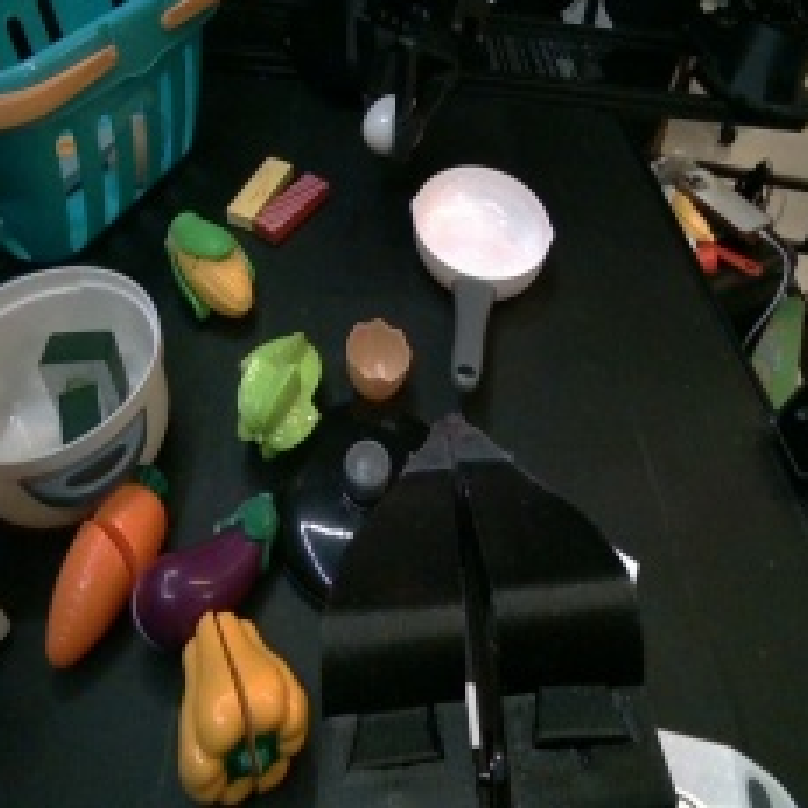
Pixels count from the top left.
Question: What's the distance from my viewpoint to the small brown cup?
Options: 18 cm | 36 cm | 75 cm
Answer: 36 cm

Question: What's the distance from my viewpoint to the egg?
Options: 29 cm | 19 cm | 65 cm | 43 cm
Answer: 43 cm

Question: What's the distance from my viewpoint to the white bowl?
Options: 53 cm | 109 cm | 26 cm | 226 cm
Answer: 26 cm

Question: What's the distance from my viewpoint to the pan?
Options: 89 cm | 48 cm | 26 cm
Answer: 48 cm

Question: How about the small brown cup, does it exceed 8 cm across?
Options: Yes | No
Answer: No

